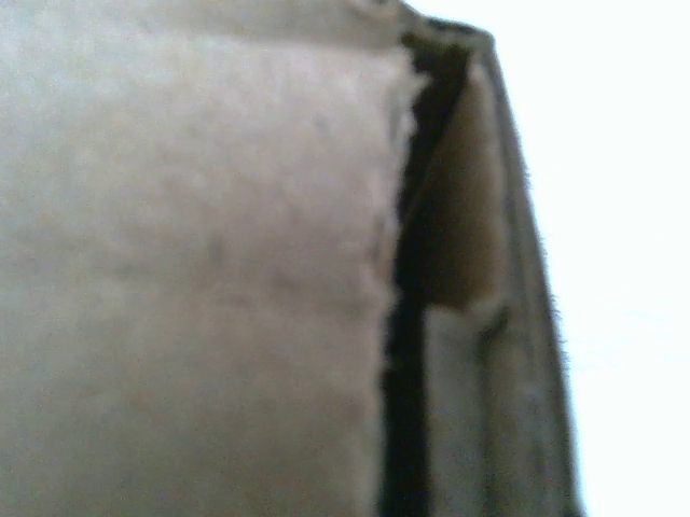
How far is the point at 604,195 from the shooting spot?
223 mm

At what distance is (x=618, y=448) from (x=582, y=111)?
181mm

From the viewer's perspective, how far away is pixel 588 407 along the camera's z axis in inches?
7.03

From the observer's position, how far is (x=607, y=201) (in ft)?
0.725

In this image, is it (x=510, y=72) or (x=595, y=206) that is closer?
(x=595, y=206)

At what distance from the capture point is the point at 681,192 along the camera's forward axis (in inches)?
8.97

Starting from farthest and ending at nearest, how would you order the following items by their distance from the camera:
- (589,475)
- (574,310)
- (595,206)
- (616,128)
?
(616,128) > (595,206) > (574,310) > (589,475)

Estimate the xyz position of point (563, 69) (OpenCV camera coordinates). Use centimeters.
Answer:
(13.3, -11.8, 25.6)

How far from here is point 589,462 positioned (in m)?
0.170

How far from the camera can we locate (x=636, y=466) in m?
0.171

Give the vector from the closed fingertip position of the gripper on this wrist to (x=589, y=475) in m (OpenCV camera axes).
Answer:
(0.097, 0.049, 0.075)

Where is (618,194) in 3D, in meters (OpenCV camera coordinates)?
(0.145, -0.036, 0.223)

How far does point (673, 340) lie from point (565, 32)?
0.653 ft

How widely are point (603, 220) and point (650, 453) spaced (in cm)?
11.0

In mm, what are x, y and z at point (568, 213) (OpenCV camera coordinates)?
(115, -25, 216)

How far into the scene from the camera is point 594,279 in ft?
0.664

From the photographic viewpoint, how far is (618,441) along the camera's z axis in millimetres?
174

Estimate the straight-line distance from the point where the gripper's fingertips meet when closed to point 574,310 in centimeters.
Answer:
14.7

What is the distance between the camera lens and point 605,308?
19.7 cm

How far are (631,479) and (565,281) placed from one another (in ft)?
0.279

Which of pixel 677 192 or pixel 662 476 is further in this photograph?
pixel 677 192

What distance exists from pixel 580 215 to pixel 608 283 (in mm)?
37

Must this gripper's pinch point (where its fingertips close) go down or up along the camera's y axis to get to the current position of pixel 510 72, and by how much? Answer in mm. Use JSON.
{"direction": "up", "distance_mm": 149}

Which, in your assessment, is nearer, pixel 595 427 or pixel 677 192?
pixel 595 427

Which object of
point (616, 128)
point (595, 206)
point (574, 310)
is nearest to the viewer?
point (574, 310)

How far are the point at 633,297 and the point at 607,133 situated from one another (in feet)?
0.326
